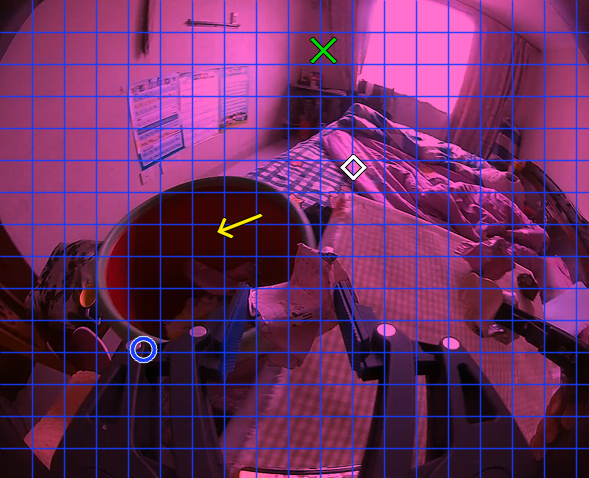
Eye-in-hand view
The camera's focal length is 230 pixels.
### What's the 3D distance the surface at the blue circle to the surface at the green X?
3166 millimetres

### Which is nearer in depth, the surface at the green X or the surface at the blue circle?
the surface at the blue circle

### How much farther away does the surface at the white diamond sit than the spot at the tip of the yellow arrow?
869 millimetres

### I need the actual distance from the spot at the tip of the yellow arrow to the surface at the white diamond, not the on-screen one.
1037 millimetres

